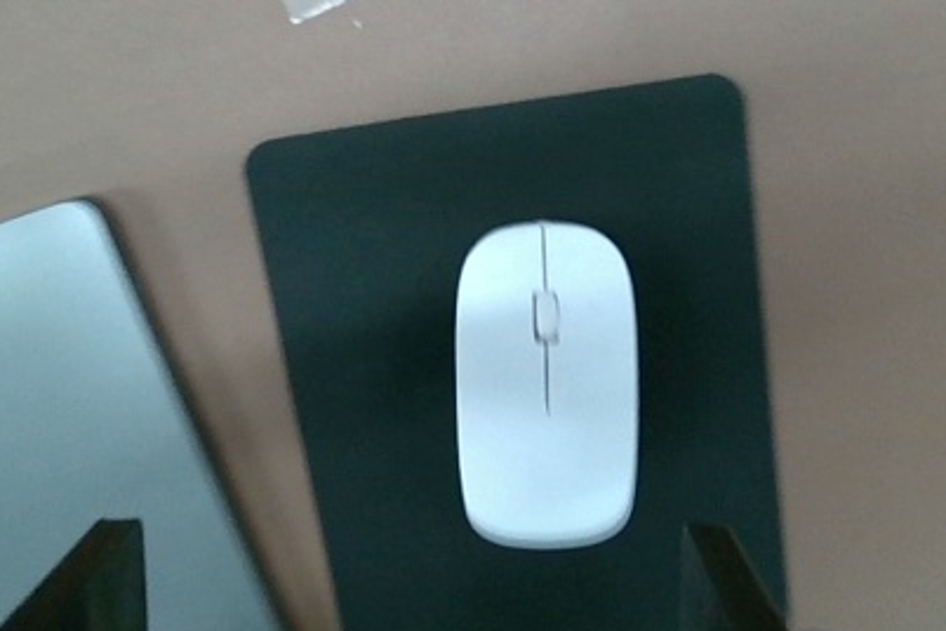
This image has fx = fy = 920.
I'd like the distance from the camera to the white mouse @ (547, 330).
Around 29.9 centimetres
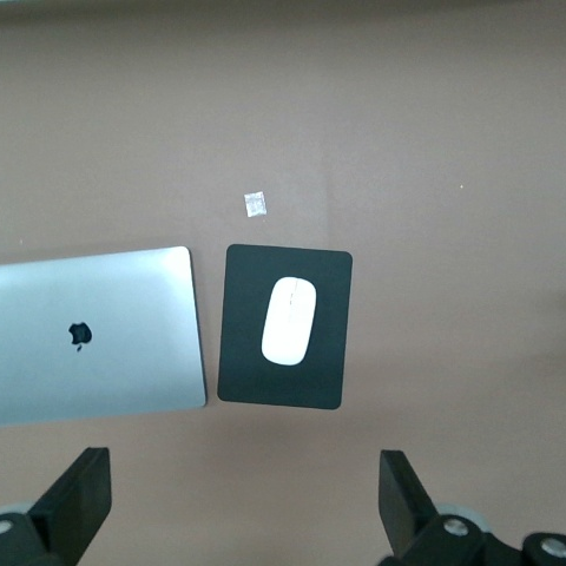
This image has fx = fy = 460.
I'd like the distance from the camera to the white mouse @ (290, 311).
Around 59.2 centimetres
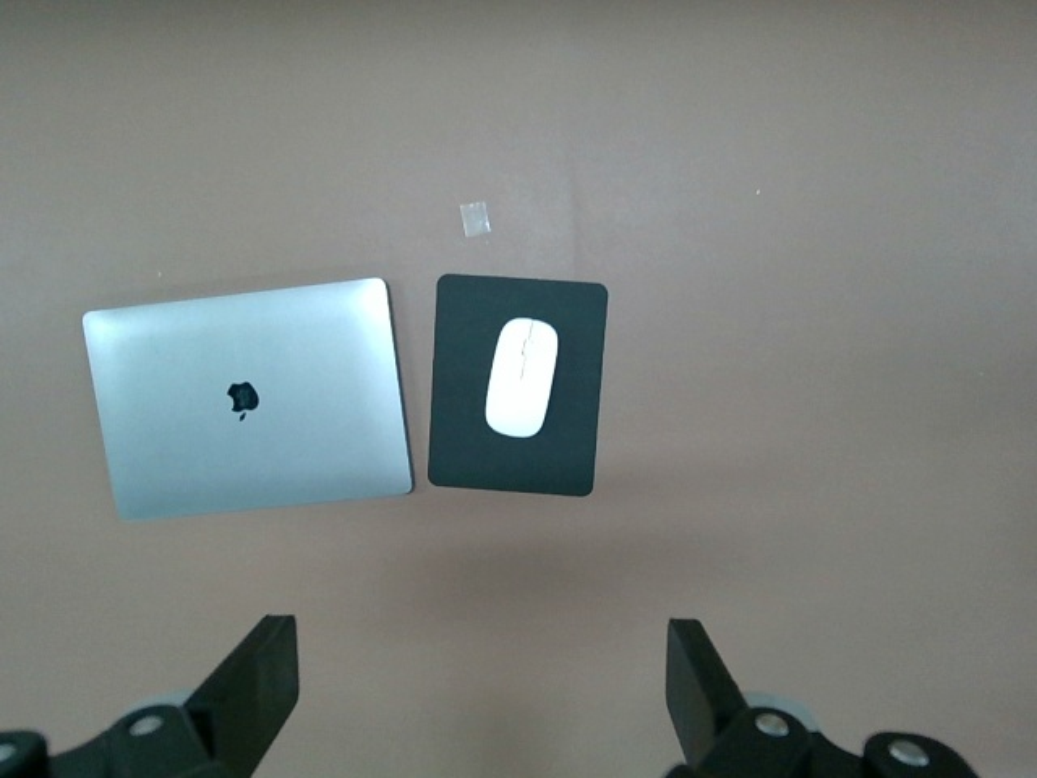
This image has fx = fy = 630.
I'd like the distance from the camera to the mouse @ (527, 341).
Around 60.0 centimetres
